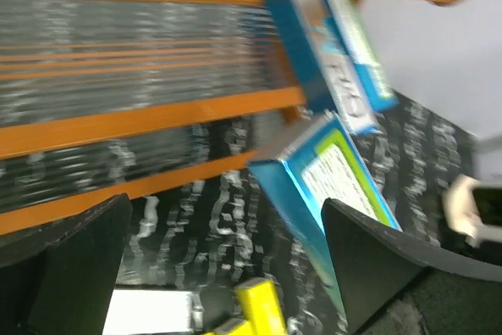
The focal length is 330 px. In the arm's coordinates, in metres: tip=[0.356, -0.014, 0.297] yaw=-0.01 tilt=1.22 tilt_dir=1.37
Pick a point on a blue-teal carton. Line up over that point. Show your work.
Blue-teal carton: at (324, 70)
Where the gripper would land: (115, 243)
Offset right in the picture ≈ 0.155 m
Offset up in the picture ≈ 0.171 m
Picture right, in the arm's axes = (cos(yaw), sin(yaw)) = (cos(-0.01), sin(-0.01)) = (1.000, -0.010)
Picture up, in the arm's axes = (-sin(yaw), cos(yaw)) = (0.010, 1.000)
Move = offset right × picture right + offset up × picture up = 0.155 × (1.000, -0.010) + 0.171 × (0.010, 1.000) = (0.157, 0.169) m
Goal = tip + move = (0.356, -0.014) + (0.157, 0.169) = (0.513, 0.155) m
Distance to move = √(0.157² + 0.169²) = 0.231 m
Lined up already (within 0.02 m)? 0.231 ≥ 0.02, so no
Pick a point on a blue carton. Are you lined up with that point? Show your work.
Blue carton: at (341, 7)
Where the gripper would land: (115, 243)
Offset right in the picture ≈ 0.186 m
Offset up in the picture ≈ 0.263 m
Picture right, in the arm's axes = (cos(yaw), sin(yaw)) = (cos(-0.01), sin(-0.01)) = (1.000, -0.010)
Picture up, in the arm's axes = (-sin(yaw), cos(yaw)) = (0.010, 1.000)
Move = offset right × picture right + offset up × picture up = 0.186 × (1.000, -0.010) + 0.263 × (0.010, 1.000) = (0.189, 0.261) m
Goal = tip + move = (0.356, -0.014) + (0.189, 0.261) = (0.545, 0.247) m
Distance to move = √(0.189² + 0.261²) = 0.322 m
Lined up (within 0.02 m)? 0.322 ≥ 0.02, so no
